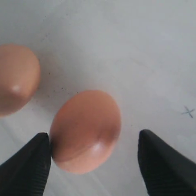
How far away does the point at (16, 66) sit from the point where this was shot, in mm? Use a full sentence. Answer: The distance from the camera to the point at (16, 66) is 129mm.
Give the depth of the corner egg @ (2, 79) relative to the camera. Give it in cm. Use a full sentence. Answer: The estimated depth of the corner egg @ (2, 79) from the camera is 12.6cm.
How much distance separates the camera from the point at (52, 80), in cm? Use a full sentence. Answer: The point at (52, 80) appears at a camera distance of 16.2cm.
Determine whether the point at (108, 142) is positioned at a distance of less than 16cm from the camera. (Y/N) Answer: Y.
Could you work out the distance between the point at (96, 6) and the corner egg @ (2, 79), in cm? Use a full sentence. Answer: The point at (96, 6) and the corner egg @ (2, 79) are 8.6cm apart.
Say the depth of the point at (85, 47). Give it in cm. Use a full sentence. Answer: The distance between the lens and the point at (85, 47) is 15.5cm.
